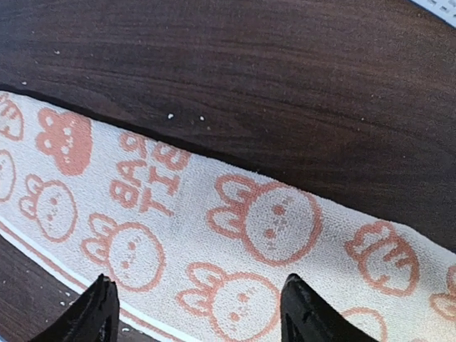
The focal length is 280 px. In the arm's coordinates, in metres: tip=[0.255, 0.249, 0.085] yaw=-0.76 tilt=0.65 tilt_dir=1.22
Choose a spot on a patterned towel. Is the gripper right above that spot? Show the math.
Patterned towel: at (199, 238)
Where the gripper would land: (231, 251)
Error right in the picture ≈ -0.019 m
Error up in the picture ≈ 0.008 m
Picture right, in the arm's axes = (cos(yaw), sin(yaw)) = (cos(-0.76), sin(-0.76)) = (0.725, -0.689)
Picture up, in the arm's axes = (-sin(yaw), cos(yaw)) = (0.689, 0.725)
Move = error right · picture right + error up · picture up = -0.019 · (0.725, -0.689) + 0.008 · (0.689, 0.725) = (-0.008, 0.019) m
Target = tip + move = (0.255, 0.249) + (-0.008, 0.019) = (0.247, 0.268) m
Distance to move = √((-0.008)² + 0.019²) = 0.021 m
Lined up (within 0.02 m)? 0.021 ≥ 0.02, so no
